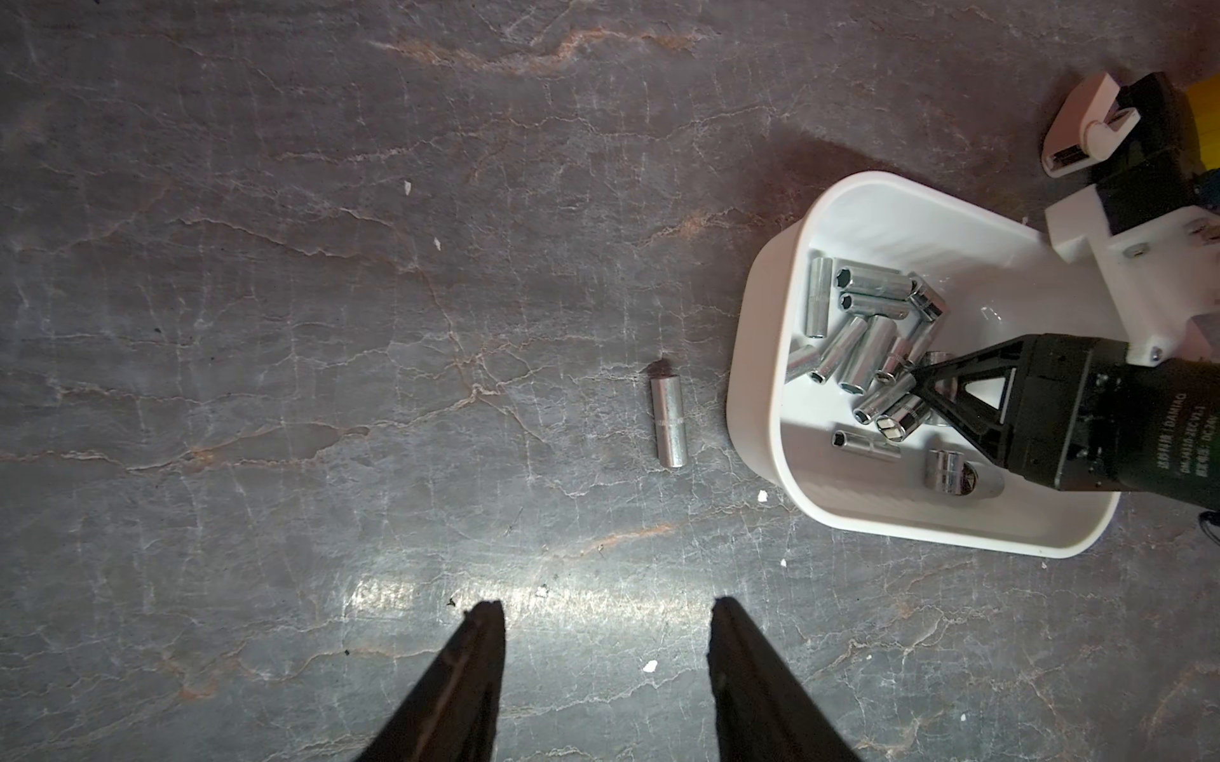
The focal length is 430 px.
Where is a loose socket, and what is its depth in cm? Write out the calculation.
Location: (668, 421)
Edges: (665, 376), (673, 467)
Size in pixels = sqrt((673 - 665)^2 + (467 - 376)^2) = 91 px
True size: about 4.8 cm
Depth = focal length * true size / size in pixels = 430 * 4.8 / 91 = 22.7 cm
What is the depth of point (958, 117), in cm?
30.3
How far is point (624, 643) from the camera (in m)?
0.25
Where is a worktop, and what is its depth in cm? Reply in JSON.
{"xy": [330, 329], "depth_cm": 20.9}
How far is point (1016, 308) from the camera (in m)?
0.30
